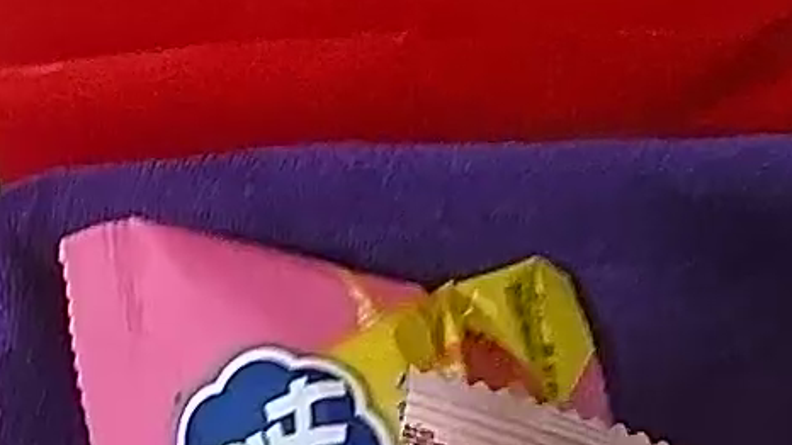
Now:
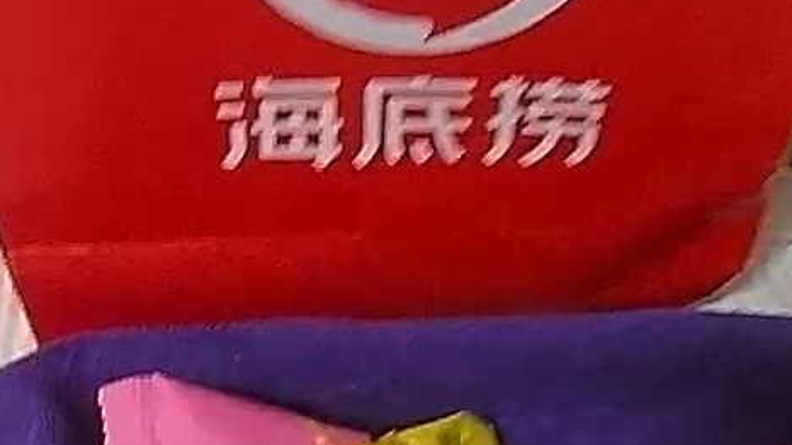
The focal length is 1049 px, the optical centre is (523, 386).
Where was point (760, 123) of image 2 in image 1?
out of view
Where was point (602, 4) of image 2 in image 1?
out of view
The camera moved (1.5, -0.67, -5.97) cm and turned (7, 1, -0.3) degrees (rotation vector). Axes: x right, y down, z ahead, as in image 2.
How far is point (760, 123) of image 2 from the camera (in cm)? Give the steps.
Match in image 1: out of view, so can't triangulate
Depth ≈ 27.1 cm
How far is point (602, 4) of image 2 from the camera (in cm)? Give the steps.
Match in image 1: out of view, so can't triangulate
Depth ≈ 22.7 cm
